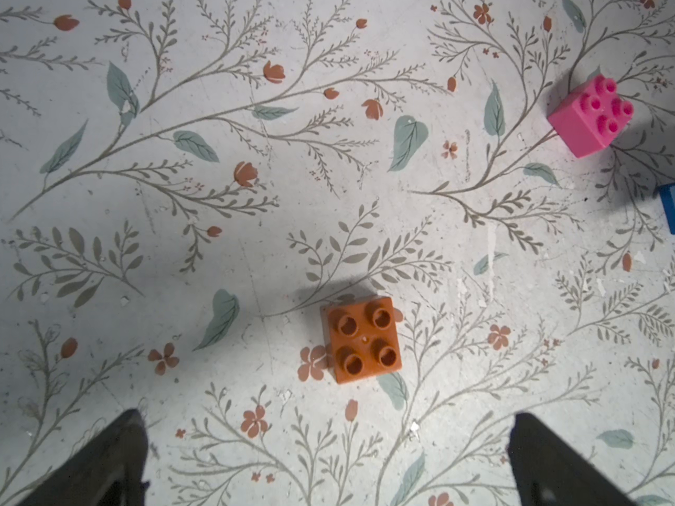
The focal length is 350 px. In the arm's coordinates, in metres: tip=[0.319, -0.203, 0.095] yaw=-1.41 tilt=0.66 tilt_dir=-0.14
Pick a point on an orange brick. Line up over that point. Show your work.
Orange brick: pixel (361, 338)
Going straight down, the gripper lands at: (302, 370)
Offset right in the picture ≈ 0.025 m
Offset up in the picture ≈ 0.014 m
Picture right, in the arm's axes = (cos(yaw), sin(yaw)) = (cos(-1.41), sin(-1.41)) = (0.160, -0.987)
Picture up, in the arm's axes = (-sin(yaw), cos(yaw)) = (0.987, 0.160)
Move = offset right * picture right + offset up * picture up = 0.025 * (0.160, -0.987) + 0.014 * (0.987, 0.160) = (0.018, -0.022) m
Target = tip + move = (0.319, -0.203) + (0.018, -0.022) = (0.337, -0.225) m
Distance to move = sqrt(0.018^2 + (-0.022)^2) = 0.028 m
Lined up to begin with (within 0.02 m)? 0.028 >= 0.02, so no
